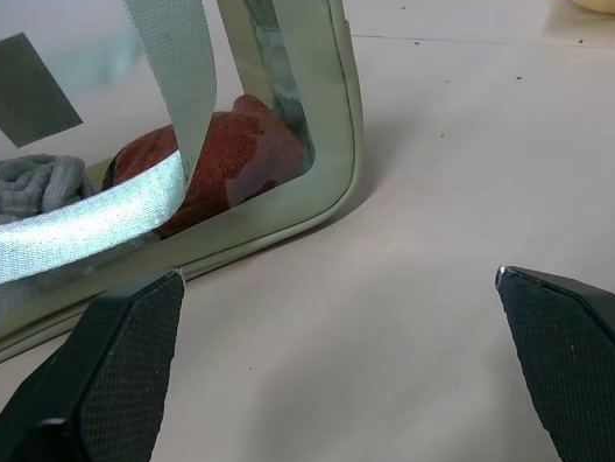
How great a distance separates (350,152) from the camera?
19.1cm

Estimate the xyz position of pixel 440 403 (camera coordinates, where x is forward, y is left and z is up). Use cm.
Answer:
(12.7, -3.7, -4.7)

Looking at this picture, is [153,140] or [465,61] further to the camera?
[465,61]

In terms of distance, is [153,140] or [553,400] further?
[153,140]

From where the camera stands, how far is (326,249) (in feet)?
0.599

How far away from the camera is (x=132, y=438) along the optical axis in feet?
0.228

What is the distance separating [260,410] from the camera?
139 mm

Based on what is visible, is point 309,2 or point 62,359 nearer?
point 62,359

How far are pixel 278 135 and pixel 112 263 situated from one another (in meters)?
0.086

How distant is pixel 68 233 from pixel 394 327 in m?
0.120

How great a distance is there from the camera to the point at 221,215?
0.189m

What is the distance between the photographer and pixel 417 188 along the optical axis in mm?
195

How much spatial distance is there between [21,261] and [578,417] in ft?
0.563

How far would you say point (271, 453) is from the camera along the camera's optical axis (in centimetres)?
12.9

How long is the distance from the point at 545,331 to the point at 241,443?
0.090 m

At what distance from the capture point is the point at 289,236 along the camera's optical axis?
191mm

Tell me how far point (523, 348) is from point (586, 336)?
0.071 ft

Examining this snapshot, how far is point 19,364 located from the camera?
0.175 meters

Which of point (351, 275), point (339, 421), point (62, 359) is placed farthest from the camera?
point (351, 275)

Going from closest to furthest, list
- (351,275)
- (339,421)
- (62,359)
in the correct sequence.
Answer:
(62,359)
(339,421)
(351,275)

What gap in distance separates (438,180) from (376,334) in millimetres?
80

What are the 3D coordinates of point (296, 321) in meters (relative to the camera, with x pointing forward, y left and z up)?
(0.160, 0.004, -0.031)

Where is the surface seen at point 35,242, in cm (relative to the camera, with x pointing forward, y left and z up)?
(16.2, 9.8, -0.4)
